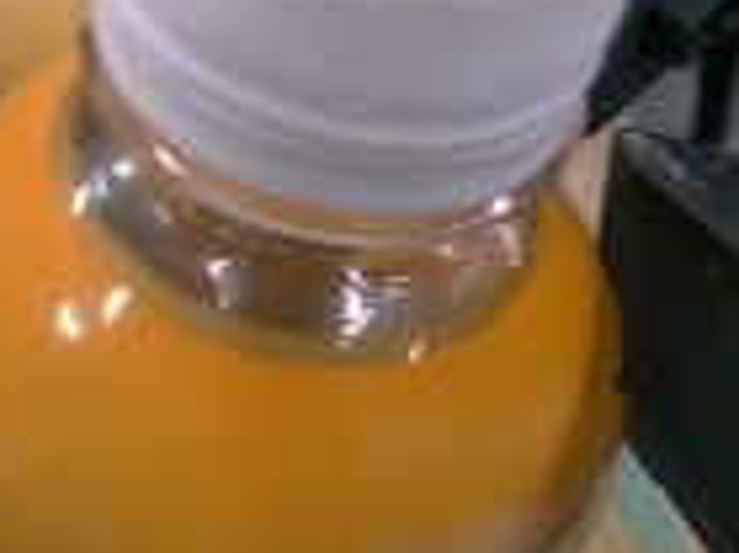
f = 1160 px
For this image, determine the depth of the spot at x=427, y=433. Use a full sentence. Answer: The picture puts the spot at x=427, y=433 at a depth of 7.3 centimetres.
How far does the spot at x=135, y=87 lie from the point of view of this shot? Use a full sentence. Answer: Looking through the camera, the spot at x=135, y=87 is about 6.1 centimetres away.
Find the depth of the spot at x=247, y=433. Use a full sentence. Answer: Along the camera's viewing axis, the spot at x=247, y=433 is 7.0 centimetres out.
